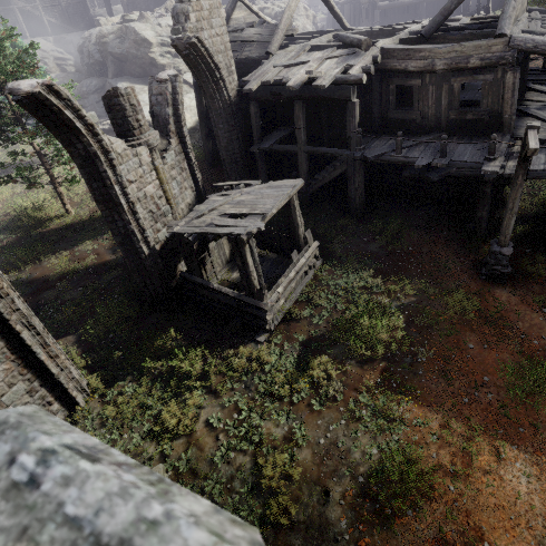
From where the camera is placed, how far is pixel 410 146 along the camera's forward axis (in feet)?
42.1

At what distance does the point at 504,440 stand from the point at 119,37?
34.3 meters

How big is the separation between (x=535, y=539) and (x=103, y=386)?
404 inches

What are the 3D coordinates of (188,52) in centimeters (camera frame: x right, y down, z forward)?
(-301, -800, 1293)

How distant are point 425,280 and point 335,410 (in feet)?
18.0

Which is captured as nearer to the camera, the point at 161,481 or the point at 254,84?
the point at 161,481

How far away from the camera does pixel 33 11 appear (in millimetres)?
41767

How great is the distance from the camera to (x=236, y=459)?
324 inches

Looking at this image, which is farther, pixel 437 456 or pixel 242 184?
pixel 242 184

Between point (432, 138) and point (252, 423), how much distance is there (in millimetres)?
11613

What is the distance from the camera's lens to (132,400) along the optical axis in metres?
9.68

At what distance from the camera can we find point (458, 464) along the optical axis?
7.28 metres

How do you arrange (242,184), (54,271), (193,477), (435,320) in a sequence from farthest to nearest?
(54,271) → (242,184) → (435,320) → (193,477)

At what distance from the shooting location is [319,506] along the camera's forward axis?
721 centimetres

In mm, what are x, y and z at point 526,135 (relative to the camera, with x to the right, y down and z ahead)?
(6277, -3405, 8239)

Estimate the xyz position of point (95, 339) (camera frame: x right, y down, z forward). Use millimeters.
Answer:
(-5569, 2075, 11841)

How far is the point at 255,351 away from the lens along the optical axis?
400 inches

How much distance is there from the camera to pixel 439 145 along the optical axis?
40.9 ft

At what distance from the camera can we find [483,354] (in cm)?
904

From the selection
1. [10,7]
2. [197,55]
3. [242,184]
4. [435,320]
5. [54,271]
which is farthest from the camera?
[10,7]

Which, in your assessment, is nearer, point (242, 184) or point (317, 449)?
point (317, 449)

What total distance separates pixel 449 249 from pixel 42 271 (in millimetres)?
15919

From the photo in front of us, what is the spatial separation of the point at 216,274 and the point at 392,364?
6706 millimetres
